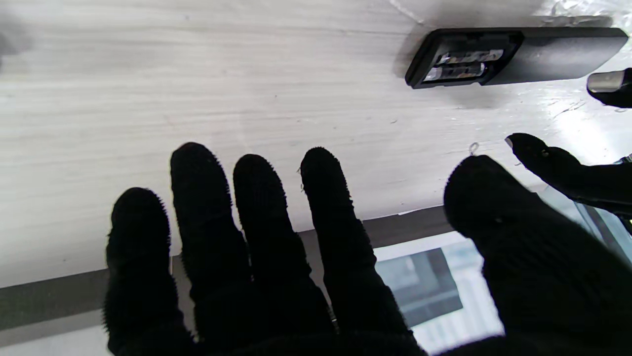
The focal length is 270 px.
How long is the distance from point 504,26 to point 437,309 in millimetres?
534

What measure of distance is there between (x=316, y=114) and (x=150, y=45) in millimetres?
99

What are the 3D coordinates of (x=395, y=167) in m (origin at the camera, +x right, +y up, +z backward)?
(0.093, 0.013, -0.300)

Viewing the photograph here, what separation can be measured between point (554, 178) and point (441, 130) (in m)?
0.091

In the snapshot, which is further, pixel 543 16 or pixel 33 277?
pixel 33 277

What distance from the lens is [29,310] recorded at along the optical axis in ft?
1.282

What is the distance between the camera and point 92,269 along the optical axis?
1.134 ft

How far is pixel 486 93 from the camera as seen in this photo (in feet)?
0.687

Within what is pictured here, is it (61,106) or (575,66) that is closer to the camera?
(61,106)

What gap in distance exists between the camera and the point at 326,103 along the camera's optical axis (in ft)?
0.564

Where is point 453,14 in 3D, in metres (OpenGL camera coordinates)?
(0.072, 0.084, -0.136)

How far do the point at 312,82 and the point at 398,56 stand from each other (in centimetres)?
5.0

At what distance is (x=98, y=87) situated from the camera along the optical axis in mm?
121

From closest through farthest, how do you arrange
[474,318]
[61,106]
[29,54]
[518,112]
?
[29,54] < [61,106] < [518,112] < [474,318]

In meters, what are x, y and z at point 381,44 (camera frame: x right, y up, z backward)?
(0.036, 0.071, -0.141)

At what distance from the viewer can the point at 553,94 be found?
0.238 meters

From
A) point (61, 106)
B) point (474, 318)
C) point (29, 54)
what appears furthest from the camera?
point (474, 318)

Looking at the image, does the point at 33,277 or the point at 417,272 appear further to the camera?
the point at 417,272

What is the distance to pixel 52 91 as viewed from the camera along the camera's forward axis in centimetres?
11.6

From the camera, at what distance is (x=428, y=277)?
55.9 cm

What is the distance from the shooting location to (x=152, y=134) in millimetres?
157

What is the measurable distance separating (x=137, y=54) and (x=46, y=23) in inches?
1.11

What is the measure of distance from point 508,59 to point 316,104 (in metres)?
0.118
